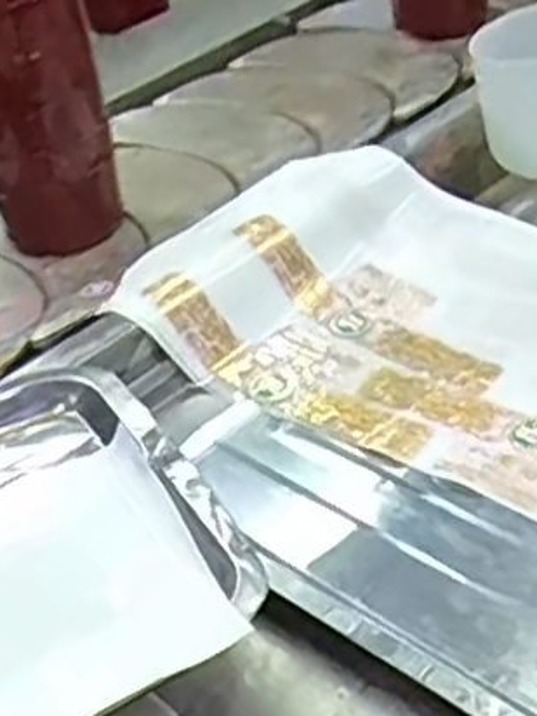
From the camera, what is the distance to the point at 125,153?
0.776m

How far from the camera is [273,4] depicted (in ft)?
3.096

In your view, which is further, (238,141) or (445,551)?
(238,141)

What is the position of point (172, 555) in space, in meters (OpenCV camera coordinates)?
(-0.037, 0.077, 0.411)

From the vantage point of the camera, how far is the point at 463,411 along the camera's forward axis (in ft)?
1.753

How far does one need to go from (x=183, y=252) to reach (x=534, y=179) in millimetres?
248

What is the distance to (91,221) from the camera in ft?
2.240

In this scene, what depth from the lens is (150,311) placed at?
588 millimetres

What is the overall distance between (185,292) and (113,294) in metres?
0.046

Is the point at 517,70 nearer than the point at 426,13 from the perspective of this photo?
Yes

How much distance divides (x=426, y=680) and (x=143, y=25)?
0.723m

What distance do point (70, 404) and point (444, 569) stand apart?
18.6 cm

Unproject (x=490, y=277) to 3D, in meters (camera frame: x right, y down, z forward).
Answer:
(0.127, -0.046, 0.607)

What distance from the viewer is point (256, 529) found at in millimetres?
490

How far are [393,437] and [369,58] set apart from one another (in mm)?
417

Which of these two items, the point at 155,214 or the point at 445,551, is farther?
the point at 155,214

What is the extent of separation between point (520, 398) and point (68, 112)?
1.011 feet

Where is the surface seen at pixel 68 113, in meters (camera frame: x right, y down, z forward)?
(-0.114, -0.139, 0.640)

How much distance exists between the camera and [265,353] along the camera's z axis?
0.590 metres

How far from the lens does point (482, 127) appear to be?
2.396ft

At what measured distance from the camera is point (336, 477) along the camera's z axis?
50.9 centimetres

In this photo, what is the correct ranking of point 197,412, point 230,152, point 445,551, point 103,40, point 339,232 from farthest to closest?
point 103,40, point 230,152, point 339,232, point 197,412, point 445,551

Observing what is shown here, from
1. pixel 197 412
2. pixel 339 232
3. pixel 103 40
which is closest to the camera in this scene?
pixel 197 412
